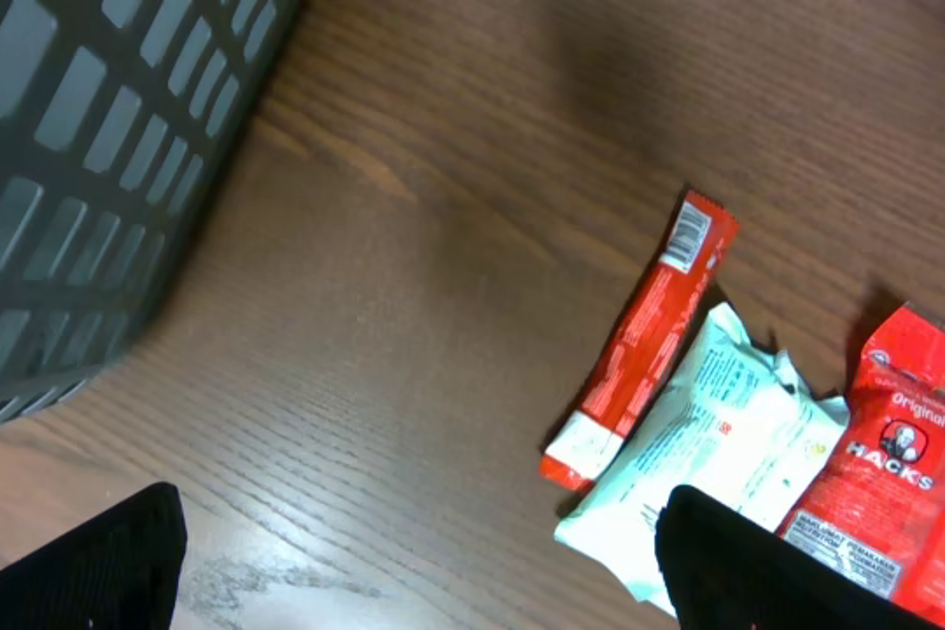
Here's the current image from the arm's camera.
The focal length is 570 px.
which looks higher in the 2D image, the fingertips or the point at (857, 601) The fingertips are higher in the 2D image.
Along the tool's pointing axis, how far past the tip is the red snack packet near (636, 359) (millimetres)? 162mm more.
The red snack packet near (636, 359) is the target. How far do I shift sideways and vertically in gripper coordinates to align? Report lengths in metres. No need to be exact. In the gripper frame, pointing the fingers straight at the red snack packet near (636, 359) calls for a shift of 0.10m right and 0.06m down.
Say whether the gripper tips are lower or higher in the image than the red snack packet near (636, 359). The gripper tips are lower in the image.
